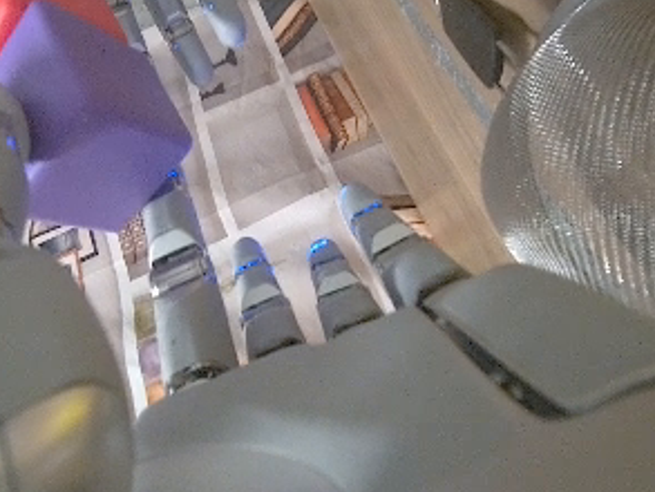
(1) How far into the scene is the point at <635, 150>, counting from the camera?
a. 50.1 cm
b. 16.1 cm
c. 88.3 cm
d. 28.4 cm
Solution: b. 16.1 cm
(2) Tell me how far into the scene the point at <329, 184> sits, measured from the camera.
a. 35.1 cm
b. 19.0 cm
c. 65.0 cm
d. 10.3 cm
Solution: c. 65.0 cm
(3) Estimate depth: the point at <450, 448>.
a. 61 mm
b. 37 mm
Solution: a. 61 mm
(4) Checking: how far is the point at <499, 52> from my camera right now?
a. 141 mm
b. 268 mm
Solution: b. 268 mm
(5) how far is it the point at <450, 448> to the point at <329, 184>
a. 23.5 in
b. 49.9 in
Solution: a. 23.5 in
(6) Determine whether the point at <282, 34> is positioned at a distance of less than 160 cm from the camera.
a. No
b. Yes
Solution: b. Yes
